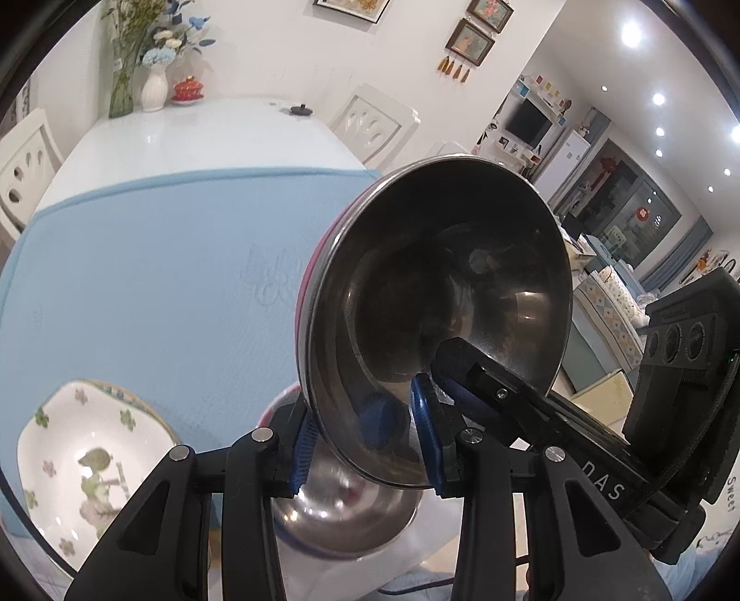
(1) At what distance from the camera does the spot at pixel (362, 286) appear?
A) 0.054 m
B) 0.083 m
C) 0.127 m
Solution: C
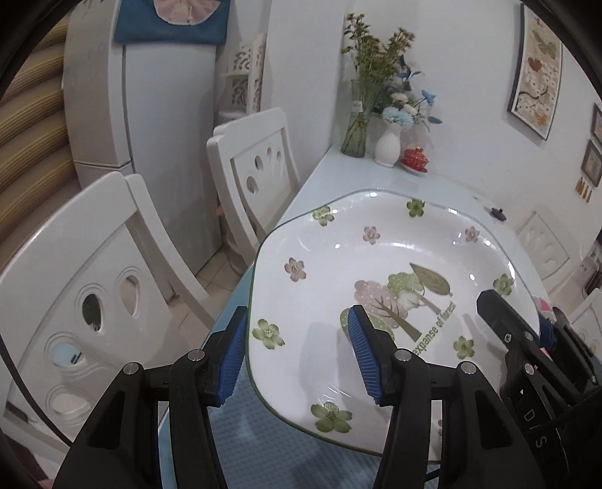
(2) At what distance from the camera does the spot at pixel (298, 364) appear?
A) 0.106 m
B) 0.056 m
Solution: A
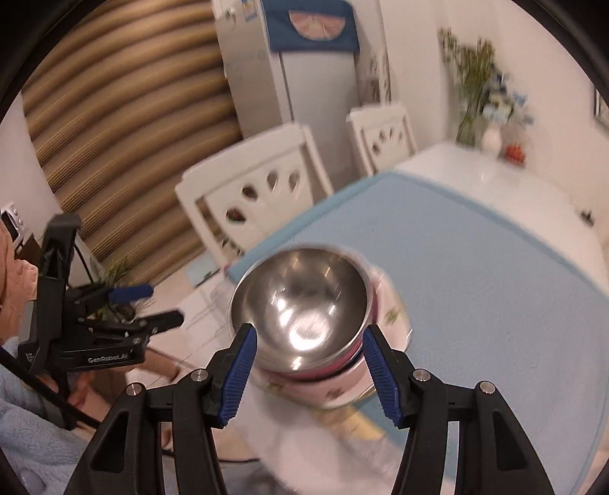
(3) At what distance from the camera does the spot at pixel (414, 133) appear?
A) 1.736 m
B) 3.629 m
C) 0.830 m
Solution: C
